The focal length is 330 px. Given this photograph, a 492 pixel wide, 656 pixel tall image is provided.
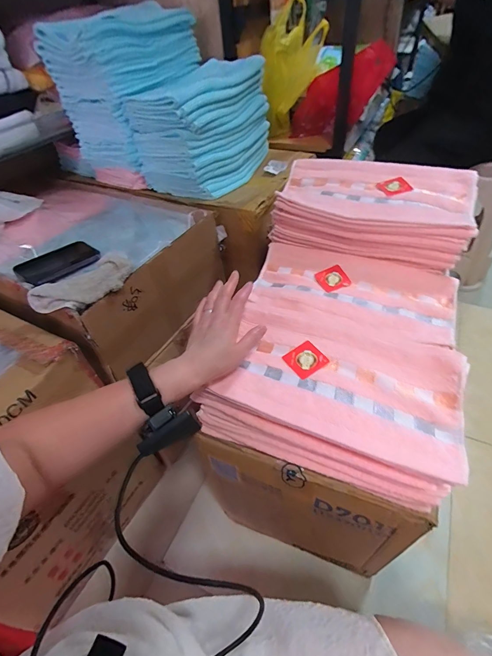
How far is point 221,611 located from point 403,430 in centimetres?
31.9

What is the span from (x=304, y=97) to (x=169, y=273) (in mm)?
807

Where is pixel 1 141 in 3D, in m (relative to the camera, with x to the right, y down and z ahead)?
(-0.560, -0.427, 0.768)

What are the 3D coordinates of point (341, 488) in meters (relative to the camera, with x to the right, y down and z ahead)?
(0.133, 0.221, 0.449)

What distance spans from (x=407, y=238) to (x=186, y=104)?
1.692ft

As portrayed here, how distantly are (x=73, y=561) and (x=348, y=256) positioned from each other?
817 millimetres

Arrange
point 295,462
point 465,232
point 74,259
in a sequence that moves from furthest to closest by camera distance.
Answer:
point 74,259
point 465,232
point 295,462

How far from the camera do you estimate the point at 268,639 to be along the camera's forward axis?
0.344m

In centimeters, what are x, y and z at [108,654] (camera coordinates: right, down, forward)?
(-13.5, 32.1, 32.0)

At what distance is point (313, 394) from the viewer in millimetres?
428

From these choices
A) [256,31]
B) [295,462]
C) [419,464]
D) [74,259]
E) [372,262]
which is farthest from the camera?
[256,31]

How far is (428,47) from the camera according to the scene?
1.367 m

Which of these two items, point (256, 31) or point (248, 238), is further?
point (256, 31)

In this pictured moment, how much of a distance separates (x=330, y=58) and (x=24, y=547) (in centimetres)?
149.1

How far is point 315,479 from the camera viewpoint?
0.460 m

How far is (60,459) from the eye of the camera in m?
0.329

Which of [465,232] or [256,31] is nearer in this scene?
[465,232]

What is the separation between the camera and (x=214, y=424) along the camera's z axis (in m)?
0.496

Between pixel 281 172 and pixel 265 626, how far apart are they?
932mm

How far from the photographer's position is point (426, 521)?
1.369 feet

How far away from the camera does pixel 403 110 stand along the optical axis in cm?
142.5

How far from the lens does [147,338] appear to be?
67.2 cm

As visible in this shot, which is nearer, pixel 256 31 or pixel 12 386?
pixel 12 386
